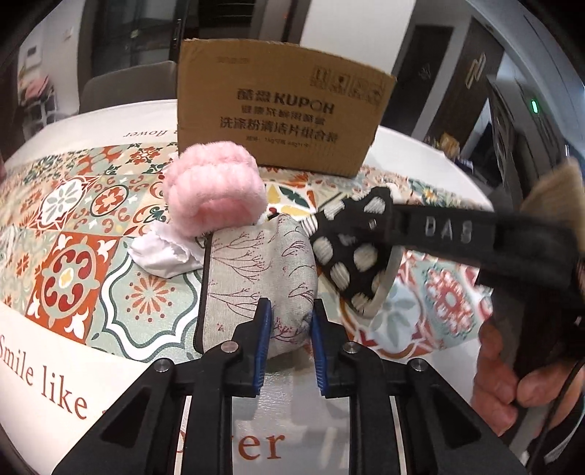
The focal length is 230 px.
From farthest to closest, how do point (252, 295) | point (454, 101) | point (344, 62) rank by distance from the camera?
point (454, 101) → point (344, 62) → point (252, 295)

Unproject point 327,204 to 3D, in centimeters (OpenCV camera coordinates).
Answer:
(4.0, -4.7, 23.7)

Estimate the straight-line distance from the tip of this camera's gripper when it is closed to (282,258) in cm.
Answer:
3.2

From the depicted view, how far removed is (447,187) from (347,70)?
0.36m

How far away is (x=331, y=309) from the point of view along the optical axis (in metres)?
0.16

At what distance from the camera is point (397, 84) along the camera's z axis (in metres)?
2.42

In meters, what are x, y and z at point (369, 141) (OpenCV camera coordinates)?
(0.096, -0.129, 0.237)

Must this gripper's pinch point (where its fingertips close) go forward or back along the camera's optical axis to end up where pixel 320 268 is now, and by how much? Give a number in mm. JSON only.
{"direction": "forward", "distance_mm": 48}

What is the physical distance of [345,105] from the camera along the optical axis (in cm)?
20.1

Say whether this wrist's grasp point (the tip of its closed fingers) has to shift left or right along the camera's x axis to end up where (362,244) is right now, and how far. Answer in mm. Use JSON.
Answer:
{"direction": "right", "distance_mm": 49}

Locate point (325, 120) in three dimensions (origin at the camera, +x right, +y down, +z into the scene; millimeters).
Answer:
(39, -140, 215)

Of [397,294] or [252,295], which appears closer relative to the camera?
[252,295]

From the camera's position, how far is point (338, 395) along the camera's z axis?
64 millimetres

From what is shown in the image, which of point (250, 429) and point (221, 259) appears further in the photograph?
point (221, 259)

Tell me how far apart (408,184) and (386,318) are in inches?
10.43

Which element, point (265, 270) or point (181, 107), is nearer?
point (265, 270)

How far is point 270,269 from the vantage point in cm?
14.6

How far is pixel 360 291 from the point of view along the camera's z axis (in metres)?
0.15

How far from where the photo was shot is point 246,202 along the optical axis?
0.499ft

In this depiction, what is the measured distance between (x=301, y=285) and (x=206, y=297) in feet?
0.20

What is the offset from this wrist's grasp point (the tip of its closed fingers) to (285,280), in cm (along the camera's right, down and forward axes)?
(-0.2, -1.6, 0.0)

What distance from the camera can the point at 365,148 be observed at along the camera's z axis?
0.803ft

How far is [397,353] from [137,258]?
0.21 meters

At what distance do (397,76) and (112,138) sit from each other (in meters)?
3.76

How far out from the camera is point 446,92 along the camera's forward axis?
5.084 ft

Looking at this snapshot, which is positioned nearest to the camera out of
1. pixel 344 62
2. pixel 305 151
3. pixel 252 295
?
pixel 252 295
